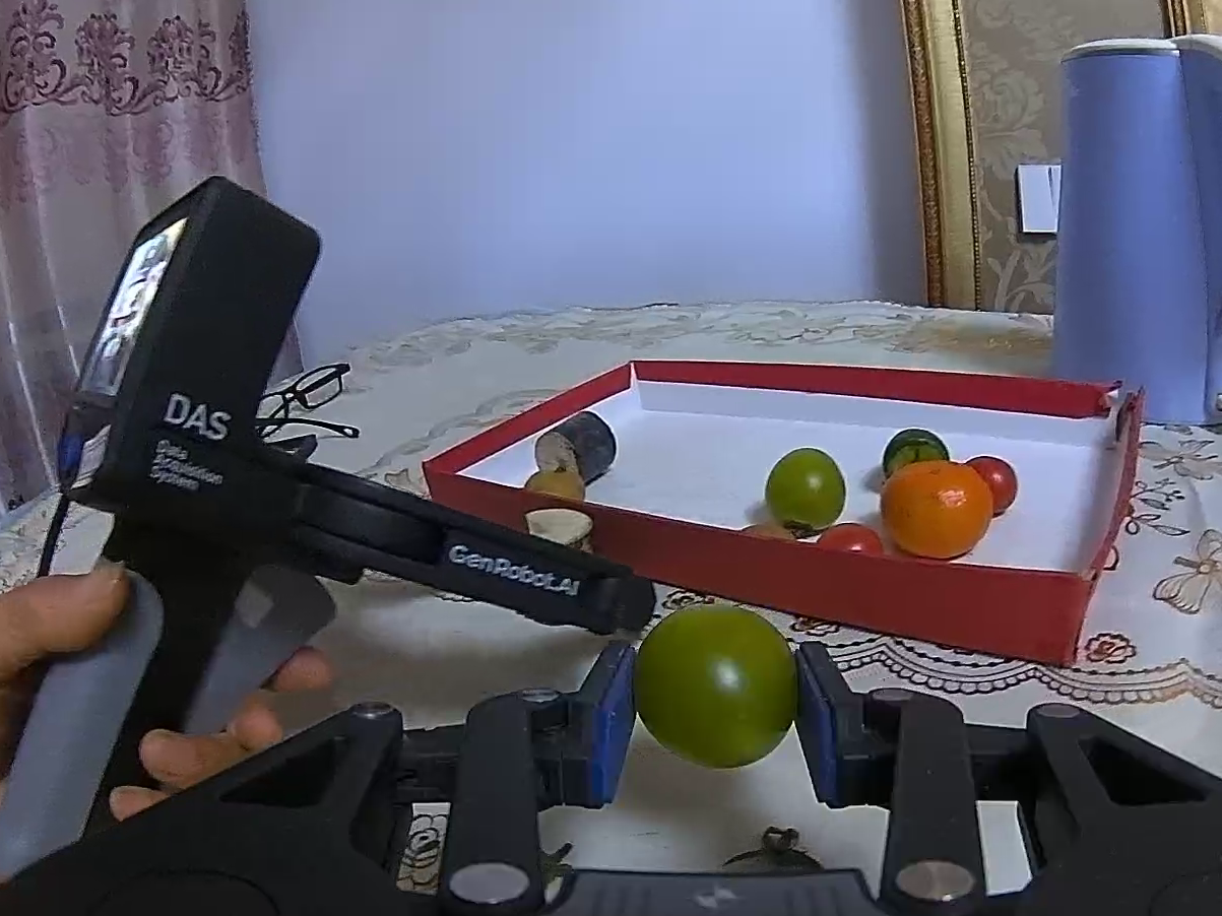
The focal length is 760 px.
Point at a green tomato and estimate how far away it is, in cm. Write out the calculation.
Position in the image: (717, 685)
Edges: (716, 604), (716, 769)
Apparent size = 769 - 604 = 165 px
Real size ~ 3.0 cm
Distance from the camera = focal length * real size / apparent size = 760 * 3.0 / 165 = 13.8 cm
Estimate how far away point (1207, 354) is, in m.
0.375
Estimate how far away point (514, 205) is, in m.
1.170
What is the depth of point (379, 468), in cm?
47.4
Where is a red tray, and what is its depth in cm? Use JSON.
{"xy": [804, 582], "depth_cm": 26.4}
